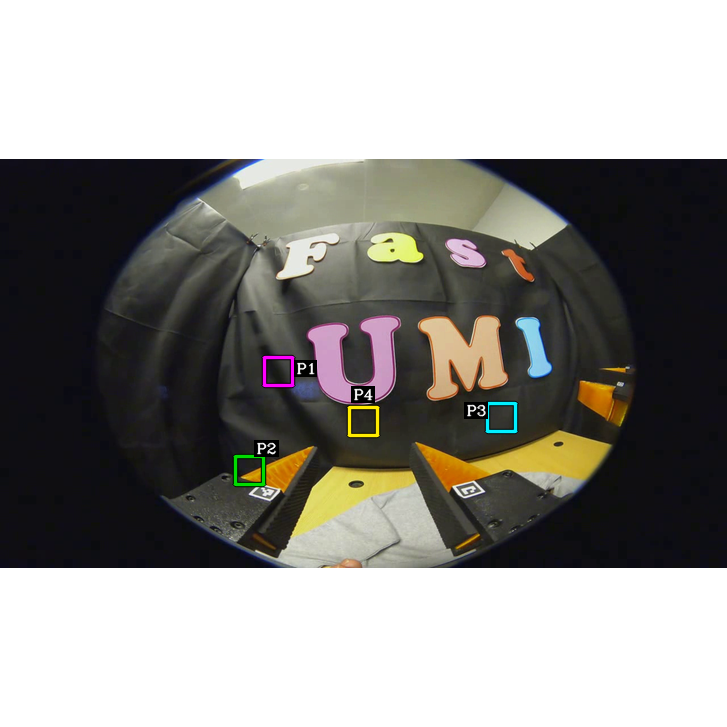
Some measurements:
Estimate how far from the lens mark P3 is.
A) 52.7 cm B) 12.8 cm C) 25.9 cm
A
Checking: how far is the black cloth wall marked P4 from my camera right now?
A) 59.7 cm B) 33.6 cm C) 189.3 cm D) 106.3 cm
A
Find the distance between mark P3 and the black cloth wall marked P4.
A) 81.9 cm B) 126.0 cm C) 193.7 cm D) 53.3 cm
D
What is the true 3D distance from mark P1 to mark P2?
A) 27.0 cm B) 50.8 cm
B
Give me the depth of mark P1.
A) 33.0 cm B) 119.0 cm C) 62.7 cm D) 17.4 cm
C
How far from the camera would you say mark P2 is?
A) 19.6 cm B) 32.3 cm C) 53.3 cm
C
